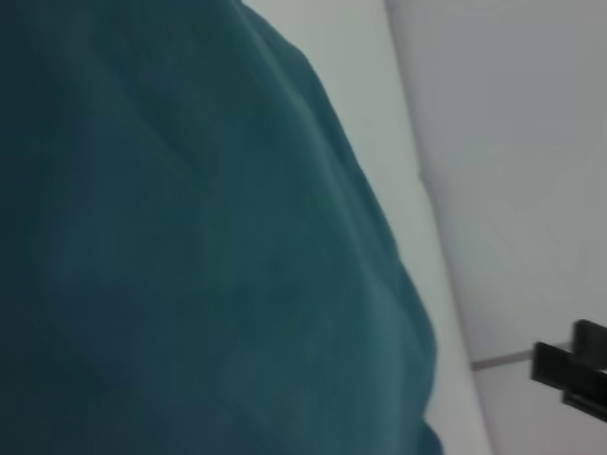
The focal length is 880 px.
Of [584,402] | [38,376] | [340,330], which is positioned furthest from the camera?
[584,402]

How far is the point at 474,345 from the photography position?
2.582ft

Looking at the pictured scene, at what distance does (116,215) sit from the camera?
0.18 m

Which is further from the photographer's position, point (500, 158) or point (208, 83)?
point (500, 158)

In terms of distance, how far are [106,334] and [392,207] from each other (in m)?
0.51

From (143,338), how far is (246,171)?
4.8 centimetres

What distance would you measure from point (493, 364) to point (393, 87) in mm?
267

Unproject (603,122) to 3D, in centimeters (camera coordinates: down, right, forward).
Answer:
(-9.3, 26.3, 77.9)

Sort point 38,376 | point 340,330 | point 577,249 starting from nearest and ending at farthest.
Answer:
point 38,376 < point 340,330 < point 577,249

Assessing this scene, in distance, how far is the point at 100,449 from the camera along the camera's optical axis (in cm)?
17.8

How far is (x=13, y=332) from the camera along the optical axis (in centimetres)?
17.4

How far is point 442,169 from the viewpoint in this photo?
0.83m

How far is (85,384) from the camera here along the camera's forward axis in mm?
176

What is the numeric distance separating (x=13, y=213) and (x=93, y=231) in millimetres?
16

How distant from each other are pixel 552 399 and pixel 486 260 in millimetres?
131

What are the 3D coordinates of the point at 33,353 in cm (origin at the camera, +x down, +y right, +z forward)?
(2.5, -5.3, 17.4)

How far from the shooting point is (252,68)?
20.6 cm

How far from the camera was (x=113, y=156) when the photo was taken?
18.4cm

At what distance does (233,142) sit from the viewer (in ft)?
0.67

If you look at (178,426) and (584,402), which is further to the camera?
(584,402)

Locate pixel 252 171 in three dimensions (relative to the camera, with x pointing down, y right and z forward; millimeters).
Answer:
(-13, -12, 208)

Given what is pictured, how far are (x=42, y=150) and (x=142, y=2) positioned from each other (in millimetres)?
40
